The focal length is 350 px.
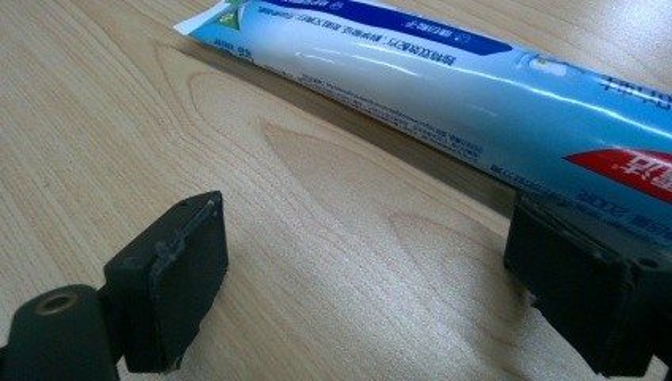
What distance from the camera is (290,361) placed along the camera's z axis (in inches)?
3.55

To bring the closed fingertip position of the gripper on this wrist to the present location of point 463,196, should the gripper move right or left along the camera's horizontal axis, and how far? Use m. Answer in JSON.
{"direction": "right", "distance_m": 0.034}

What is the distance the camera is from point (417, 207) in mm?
112

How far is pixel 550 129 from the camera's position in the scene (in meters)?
0.09

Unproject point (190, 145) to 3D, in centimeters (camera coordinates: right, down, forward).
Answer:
(-5.2, -1.6, 12.5)

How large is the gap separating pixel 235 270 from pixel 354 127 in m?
0.07

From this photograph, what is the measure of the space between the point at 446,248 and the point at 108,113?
13.4cm

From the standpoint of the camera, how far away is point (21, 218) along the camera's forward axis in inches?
4.38

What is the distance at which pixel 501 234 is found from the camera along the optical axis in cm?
10.7

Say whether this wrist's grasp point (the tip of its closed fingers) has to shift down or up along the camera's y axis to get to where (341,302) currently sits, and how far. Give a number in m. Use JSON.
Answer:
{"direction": "down", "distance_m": 0.025}

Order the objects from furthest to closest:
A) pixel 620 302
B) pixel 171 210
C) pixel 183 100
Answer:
pixel 183 100 > pixel 171 210 > pixel 620 302

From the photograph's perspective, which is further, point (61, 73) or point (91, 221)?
point (61, 73)

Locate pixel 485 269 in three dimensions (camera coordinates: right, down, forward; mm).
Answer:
(45, 23, 102)

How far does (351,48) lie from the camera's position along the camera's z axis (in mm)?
113

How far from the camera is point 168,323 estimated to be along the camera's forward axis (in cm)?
6.3

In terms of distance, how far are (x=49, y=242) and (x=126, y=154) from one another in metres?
0.04

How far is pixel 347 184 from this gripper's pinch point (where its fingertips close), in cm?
1.0

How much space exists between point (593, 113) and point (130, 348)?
0.12 meters

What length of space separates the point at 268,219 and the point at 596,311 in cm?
8.5

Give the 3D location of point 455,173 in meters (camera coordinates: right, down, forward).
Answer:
(0.041, -0.006, 0.118)

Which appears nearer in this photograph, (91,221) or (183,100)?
(91,221)

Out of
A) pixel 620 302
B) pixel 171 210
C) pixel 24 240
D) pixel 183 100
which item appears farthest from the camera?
pixel 183 100

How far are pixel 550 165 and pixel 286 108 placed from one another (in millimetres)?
91

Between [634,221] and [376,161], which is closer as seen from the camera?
[634,221]

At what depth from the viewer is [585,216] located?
0.07 m

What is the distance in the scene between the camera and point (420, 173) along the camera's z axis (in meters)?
0.12

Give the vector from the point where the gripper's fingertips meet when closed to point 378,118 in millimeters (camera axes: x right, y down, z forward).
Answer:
(6, -31, 7)
